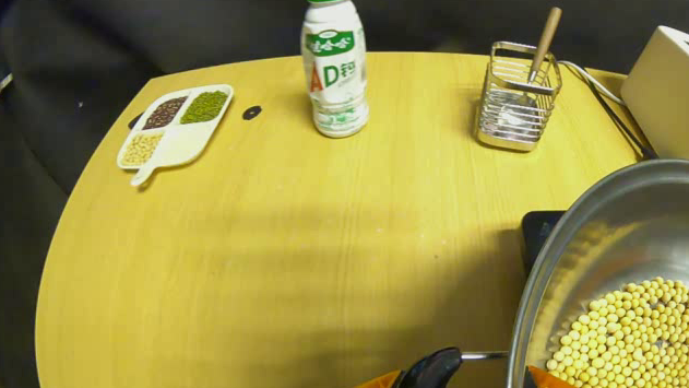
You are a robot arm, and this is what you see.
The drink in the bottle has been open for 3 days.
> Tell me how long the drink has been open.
3 days
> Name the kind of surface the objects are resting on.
A light wood-look tabletop
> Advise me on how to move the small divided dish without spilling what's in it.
Keep it level and move slowly.
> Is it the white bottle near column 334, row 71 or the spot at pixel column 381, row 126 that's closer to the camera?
The white bottle near column 334, row 71.
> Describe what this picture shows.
A drink bottle, a divided dish of beans and grains, a metal wire basket and a metal bowl of round yellow beans are arranged on a table with a curved edge.
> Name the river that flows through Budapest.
The Danube flows through Budapest.
